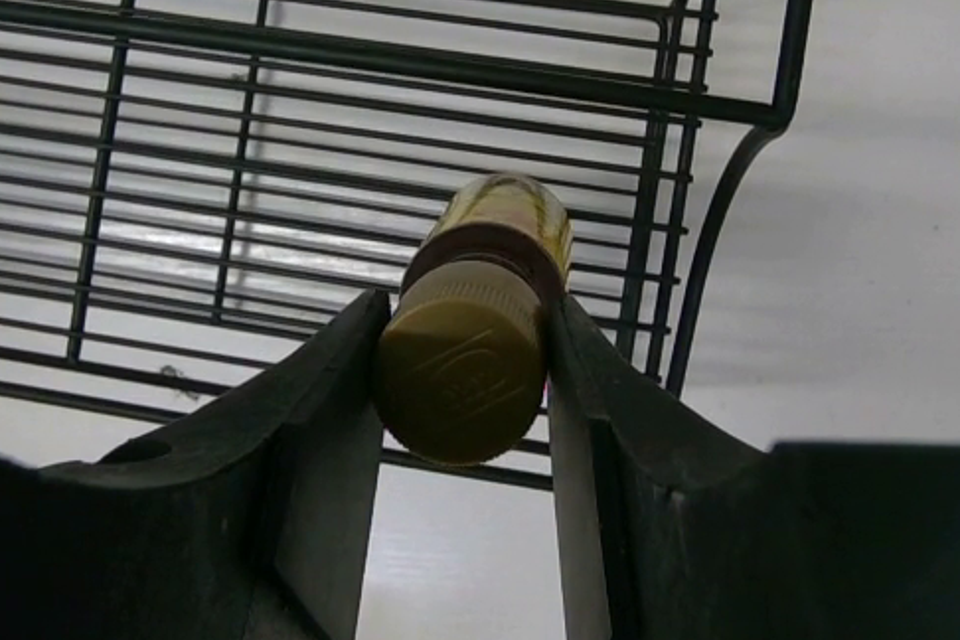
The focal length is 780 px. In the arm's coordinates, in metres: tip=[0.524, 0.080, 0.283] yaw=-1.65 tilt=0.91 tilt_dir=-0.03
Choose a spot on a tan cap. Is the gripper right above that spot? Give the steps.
Tan cap: at (461, 364)
Going straight down, the gripper lands at: (467, 309)
Gap right in the picture ≈ 0.002 m
Gap up in the picture ≈ -0.007 m
Picture right, in the arm's axes = (cos(yaw), sin(yaw)) = (cos(-1.65), sin(-1.65)) = (-0.079, -0.997)
Picture up, in the arm's axes = (-sin(yaw), cos(yaw)) = (0.997, -0.079)
Move = gap right × picture right + gap up × picture up = 0.002 × (-0.079, -0.997) + (-0.007) × (0.997, -0.079) = (-0.007, -0.001) m
New position = tip + move = (0.524, 0.080) + (-0.007, -0.001) = (0.517, 0.079) m
Length of the move = √((-0.007)² + (-0.001)²) = 0.007 m
Lined up (within 0.02 m)? 0.007 < 0.02, so yes
